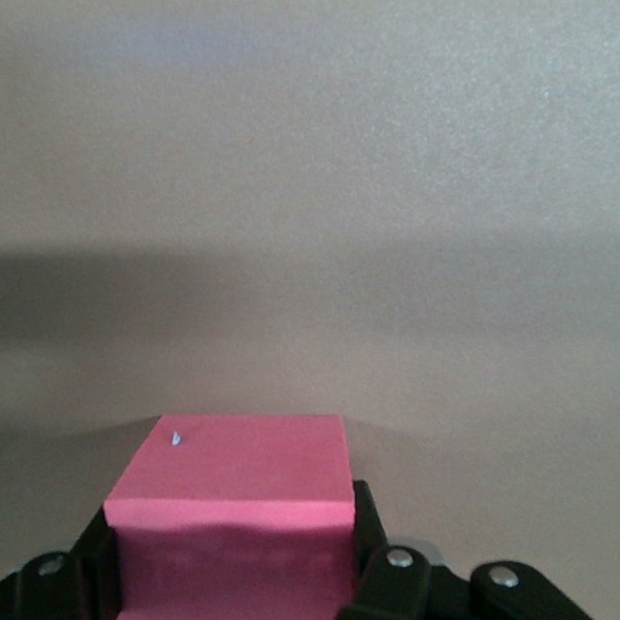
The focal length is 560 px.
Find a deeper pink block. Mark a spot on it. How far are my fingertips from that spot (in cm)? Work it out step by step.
Where the fingertips would meet: pixel (241, 503), depth ~ 16.4 cm
Deeper pink block: pixel (232, 520), depth ~ 12.4 cm
Forward = object depth - fingertip depth = 12.4 - 16.4 = -4.0 cm
Right of the fingertips ~ 0.1 cm
Down from the fingertips ~ -1.1 cm
Distance = sqrt(forward**2 + right**2 + down**2) = sqrt((-4.0)**2 + 0.1**2 + (-1.1)**2) = 4.1 cm
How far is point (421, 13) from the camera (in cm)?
15.8
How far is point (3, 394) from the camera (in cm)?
18.4
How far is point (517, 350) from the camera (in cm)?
17.7
